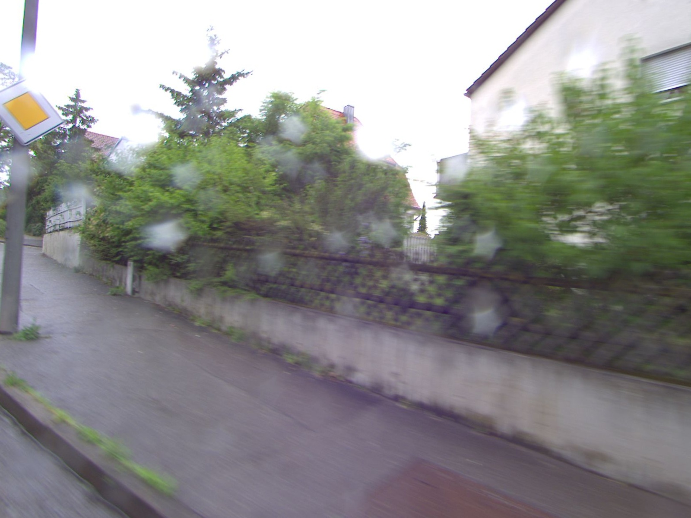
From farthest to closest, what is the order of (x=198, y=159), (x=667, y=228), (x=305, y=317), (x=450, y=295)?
(x=198, y=159)
(x=305, y=317)
(x=450, y=295)
(x=667, y=228)

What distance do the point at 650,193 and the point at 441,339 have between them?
2.18m

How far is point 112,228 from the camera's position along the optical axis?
9.60m

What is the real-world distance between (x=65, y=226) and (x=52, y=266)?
1613mm

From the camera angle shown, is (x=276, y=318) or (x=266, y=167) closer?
(x=276, y=318)

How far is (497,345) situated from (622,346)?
3.78 ft

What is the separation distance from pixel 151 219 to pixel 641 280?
8.16m

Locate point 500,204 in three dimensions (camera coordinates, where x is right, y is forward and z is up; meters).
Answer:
(1.38, 3.73, 0.46)

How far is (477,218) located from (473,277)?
2.89ft

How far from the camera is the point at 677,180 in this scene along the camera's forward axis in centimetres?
307

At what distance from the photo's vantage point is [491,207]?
384 centimetres

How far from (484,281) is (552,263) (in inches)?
23.6

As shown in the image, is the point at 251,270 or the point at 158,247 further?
the point at 158,247

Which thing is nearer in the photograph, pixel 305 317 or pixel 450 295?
pixel 450 295

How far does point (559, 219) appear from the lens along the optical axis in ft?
14.1

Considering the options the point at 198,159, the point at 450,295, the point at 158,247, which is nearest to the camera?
the point at 450,295

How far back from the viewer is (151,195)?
28.4ft

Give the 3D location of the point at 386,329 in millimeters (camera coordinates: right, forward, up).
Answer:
(458, 4680, -748)

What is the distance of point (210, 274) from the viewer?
721 cm

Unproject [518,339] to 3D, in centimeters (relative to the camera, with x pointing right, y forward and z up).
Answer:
(150, 361, -67)

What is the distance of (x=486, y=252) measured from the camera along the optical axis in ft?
14.6

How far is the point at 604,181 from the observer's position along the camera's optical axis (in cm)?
316

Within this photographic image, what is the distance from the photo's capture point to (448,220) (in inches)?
197
